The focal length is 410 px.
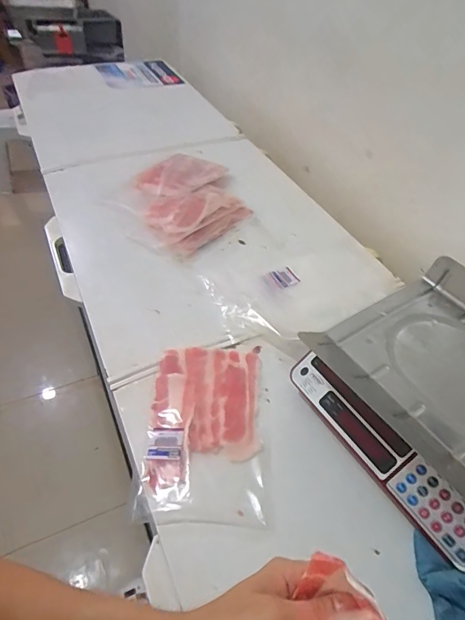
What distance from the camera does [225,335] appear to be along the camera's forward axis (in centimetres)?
78.6

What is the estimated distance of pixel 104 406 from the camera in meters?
1.785

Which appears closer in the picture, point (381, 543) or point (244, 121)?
point (381, 543)

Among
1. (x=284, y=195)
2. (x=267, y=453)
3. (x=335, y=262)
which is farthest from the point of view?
(x=284, y=195)

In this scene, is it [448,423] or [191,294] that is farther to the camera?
[191,294]

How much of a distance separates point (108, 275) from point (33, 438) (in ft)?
3.680

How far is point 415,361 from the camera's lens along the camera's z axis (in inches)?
24.93

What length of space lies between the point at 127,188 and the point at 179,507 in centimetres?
80.4

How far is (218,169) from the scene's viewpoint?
1.151 metres

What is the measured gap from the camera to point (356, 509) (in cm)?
60.1

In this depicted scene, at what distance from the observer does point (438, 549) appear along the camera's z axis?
53.4cm

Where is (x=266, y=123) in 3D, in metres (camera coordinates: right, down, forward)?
(0.106, -0.590, 1.290)

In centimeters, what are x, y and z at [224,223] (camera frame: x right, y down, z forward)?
(-2.0, -21.4, 100.9)

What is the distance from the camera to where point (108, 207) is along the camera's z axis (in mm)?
1072

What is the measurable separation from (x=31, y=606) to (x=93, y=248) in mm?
780

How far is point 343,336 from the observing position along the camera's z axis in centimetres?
66.2

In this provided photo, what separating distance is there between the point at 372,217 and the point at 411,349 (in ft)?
2.006

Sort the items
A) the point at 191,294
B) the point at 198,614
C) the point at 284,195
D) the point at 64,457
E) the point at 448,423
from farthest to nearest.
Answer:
the point at 64,457
the point at 284,195
the point at 191,294
the point at 448,423
the point at 198,614

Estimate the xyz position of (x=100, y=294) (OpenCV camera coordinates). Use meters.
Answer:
(-0.284, -0.034, 0.883)

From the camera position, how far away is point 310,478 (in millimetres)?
620

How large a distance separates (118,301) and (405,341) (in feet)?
1.855

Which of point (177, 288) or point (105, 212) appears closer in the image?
point (177, 288)

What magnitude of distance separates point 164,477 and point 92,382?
139.9 centimetres
